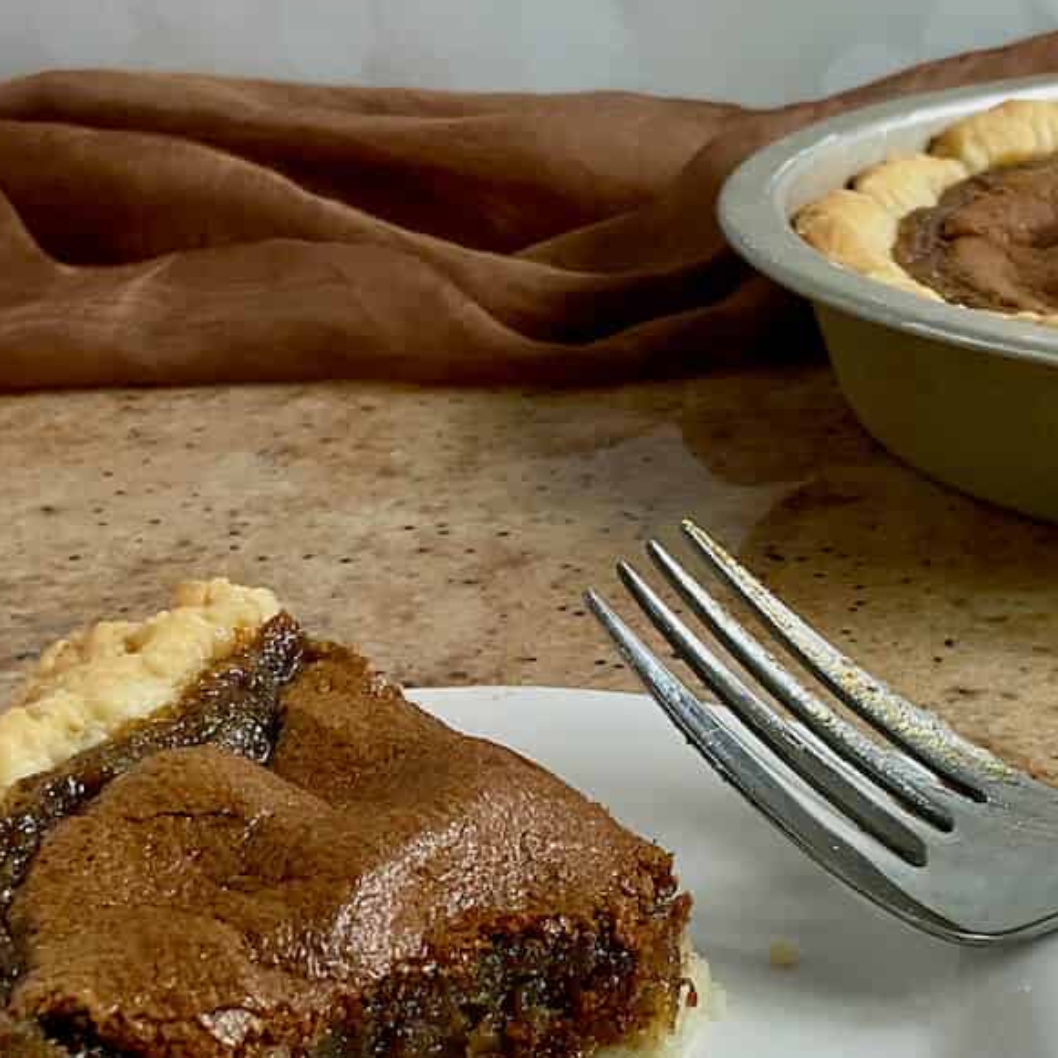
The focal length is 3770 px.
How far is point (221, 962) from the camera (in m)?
0.364
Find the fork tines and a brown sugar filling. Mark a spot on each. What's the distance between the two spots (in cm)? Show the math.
Fork tines: at (794, 719), depth ≈ 45.3 cm
Brown sugar filling: at (281, 1044), depth ≈ 36.3 cm
Difference in the image plane ≈ 6.1 cm
Depth difference = 45.3 − 36.3 = 9.0 cm
Total distance = √(difference in the image plane² + depth difference²) = √(6.1² + 9.0²) = 10.9 cm
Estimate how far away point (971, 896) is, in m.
0.406
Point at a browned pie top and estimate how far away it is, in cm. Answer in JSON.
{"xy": [248, 867], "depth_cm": 38.2}
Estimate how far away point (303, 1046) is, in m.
0.366
